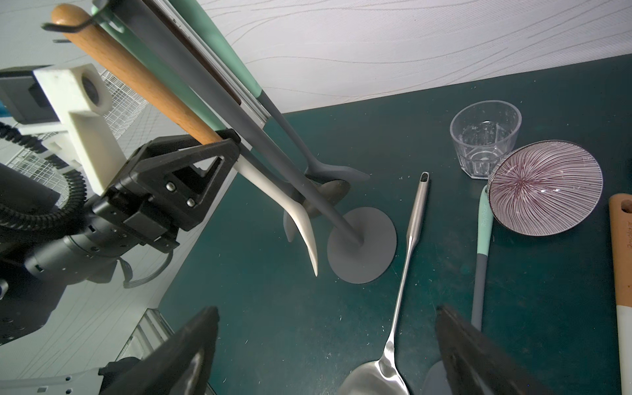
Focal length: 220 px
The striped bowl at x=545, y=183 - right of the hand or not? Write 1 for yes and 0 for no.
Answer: 1
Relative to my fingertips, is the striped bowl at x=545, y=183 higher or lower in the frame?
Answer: higher
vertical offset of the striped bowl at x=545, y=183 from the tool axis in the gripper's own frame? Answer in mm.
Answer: 25 down
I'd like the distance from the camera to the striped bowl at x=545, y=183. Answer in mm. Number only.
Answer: 274
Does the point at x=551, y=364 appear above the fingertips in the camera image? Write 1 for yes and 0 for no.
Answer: 0
